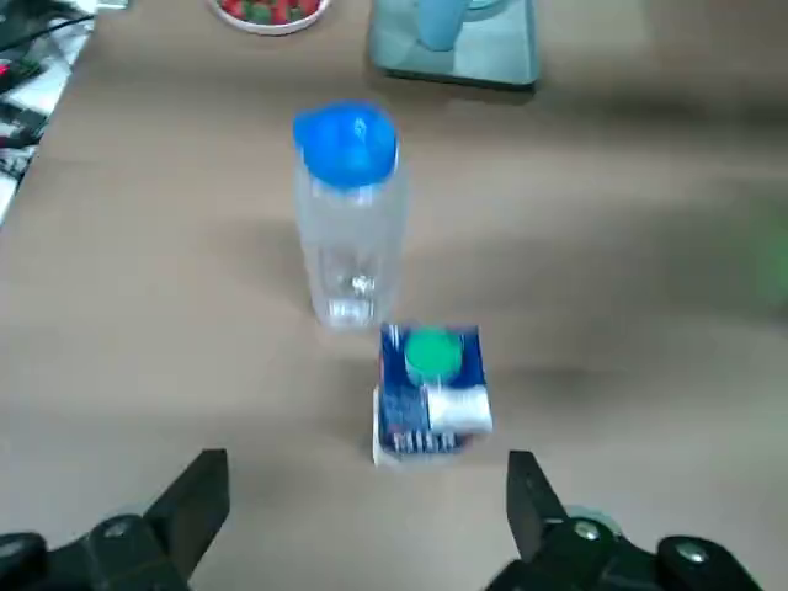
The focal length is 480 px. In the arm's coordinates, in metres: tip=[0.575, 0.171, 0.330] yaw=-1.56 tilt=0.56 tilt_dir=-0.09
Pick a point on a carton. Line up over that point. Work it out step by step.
Carton: at (431, 388)
Going straight down, the gripper lands at: (371, 498)
Error right in the picture ≈ 0.037 m
Error up in the picture ≈ 0.059 m
Picture right, in the arm's axes = (cos(yaw), sin(yaw)) = (cos(-1.56), sin(-1.56)) = (0.011, -1.000)
Picture up, in the arm's axes = (-sin(yaw), cos(yaw)) = (1.000, 0.011)
Move = error right × picture right + error up × picture up = 0.037 × (0.011, -1.000) + 0.059 × (1.000, 0.011) = (0.059, -0.036) m
New position = tip + move = (0.575, 0.171) + (0.059, -0.036) = (0.634, 0.135) m
Distance to move = √(0.059² + (-0.036)²) = 0.069 m
Lined up to begin with (within 0.02 m)? 0.069 ≥ 0.02, so no
